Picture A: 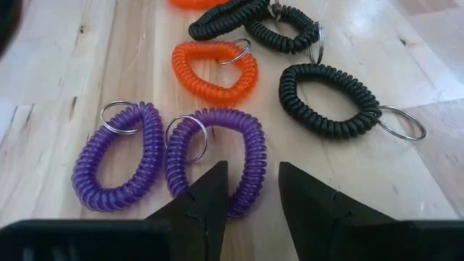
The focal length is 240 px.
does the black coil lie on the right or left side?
Right.
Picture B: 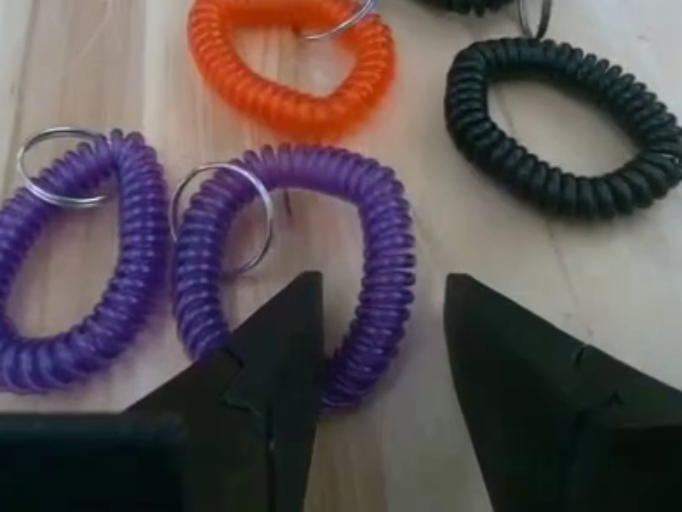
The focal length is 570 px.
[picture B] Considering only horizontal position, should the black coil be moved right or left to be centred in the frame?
Left.
